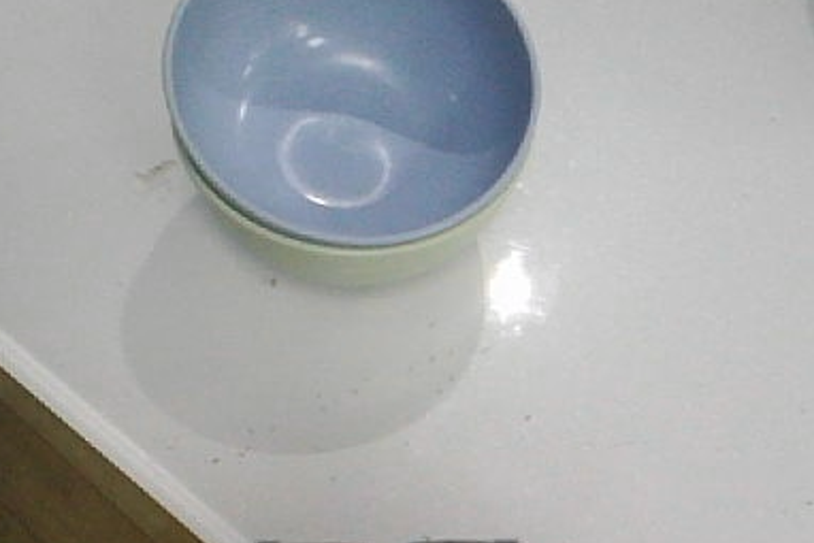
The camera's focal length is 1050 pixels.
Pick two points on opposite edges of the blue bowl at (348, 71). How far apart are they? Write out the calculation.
Actual size ≈ 13.3 cm
Edges: (167, 47), (530, 120)
Size in the image = √((530 − 167)² + (120 − 47)²) = 370 px
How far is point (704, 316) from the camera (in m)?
0.418
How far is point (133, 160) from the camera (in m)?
0.445
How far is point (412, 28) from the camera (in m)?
0.420
